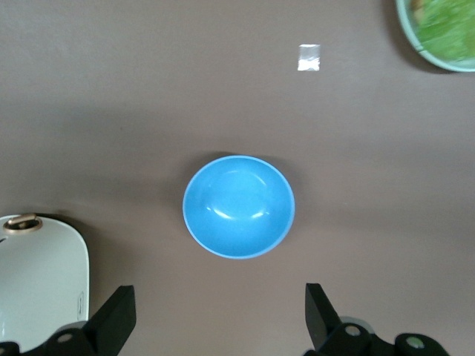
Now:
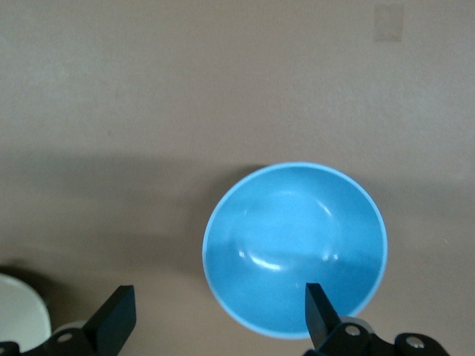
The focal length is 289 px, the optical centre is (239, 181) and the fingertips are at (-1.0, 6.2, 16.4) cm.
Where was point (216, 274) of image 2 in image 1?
[192, 220]
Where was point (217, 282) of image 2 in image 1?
[192, 226]
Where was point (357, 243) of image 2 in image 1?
[280, 204]
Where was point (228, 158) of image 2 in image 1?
[202, 145]
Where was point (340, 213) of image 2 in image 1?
[271, 185]
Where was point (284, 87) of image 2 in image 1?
[238, 101]
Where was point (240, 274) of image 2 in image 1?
[208, 220]
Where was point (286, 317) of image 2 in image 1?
[236, 247]
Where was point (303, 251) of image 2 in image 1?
[248, 208]
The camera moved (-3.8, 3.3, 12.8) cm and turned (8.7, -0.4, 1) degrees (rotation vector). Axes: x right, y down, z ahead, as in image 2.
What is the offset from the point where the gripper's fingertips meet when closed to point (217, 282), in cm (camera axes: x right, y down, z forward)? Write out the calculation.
Same point in image 1: (192, 226)
Lens distortion: small
Corrected for the turn = (192, 226) rotated by (-8.7, 0.4, -1) degrees = (194, 273)
Disparity in x = 194 − 217 = -23 px
Pixels from centre = 194 − 239 = -45 px
Depth = (focal length × move right − pixels from centre × move ahead) / disparity = (289 × (-3.8) − (-45) × 12.8) / (-23) = (-1098.2 − (-576)) / (-23) = -522.2 / (-23) = 22.7 cm
Right of the camera = (x − centre x) × depth / focal length = (217 − 239) × 22.7 / 289 = -1.7 cm
Down from the camera = (y − centre y) × depth / focal length = (282 − 181) × 22.7 / 289 = 7.9 cm
Offset = (right, down, depth) − fingertips = (-1.7, 7.9, 22.7) − (-1.0, 6.2, 16.4) = (-0.7, 1.7, 6.3) cm
Between the fingers? no
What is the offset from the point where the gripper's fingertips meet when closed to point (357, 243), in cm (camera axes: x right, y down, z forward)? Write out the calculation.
Same point in image 1: (280, 204)
Lens distortion: small
Corrected for the turn = (280, 204) rotated by (-8.7, 0.4, -1) degrees = (284, 248)
Disparity in x = 284 − 357 = -73 px
Pixels from centre = 284 − 239 = 45 px
Depth = (focal length × move right − pixels from centre × move ahead) / disparity = (289 × (-3.8) − 45 × 12.8) / (-73) = (-1098.2 − 576) / (-73) = -1674.2 / (-73) = 22.9 cm
Right of the camera = (x − centre x) × depth / focal length = (357 − 239) × 22.9 / 289 = 9.4 cm
Down from the camera = (y − centre y) × depth / focal length = (243 − 181) × 22.9 / 289 = 4.9 cm
Offset = (right, down, depth) − fingertips = (9.4, 4.9, 22.9) − (-1.0, 6.2, 16.4) = (10.4, -1.3, 6.5) cm
Between the fingers? no
